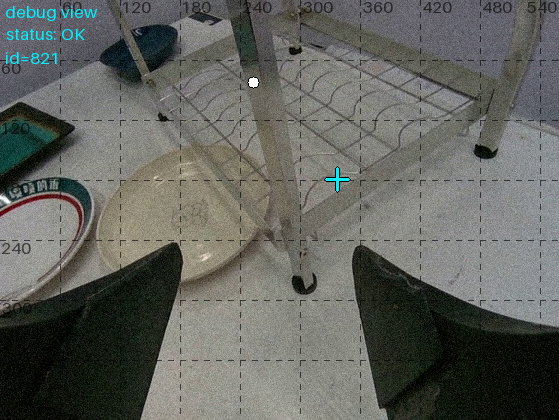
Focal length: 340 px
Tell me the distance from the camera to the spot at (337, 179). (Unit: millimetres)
403 mm.
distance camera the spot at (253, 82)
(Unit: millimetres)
166 mm.
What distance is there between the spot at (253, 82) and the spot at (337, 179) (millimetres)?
251 mm.
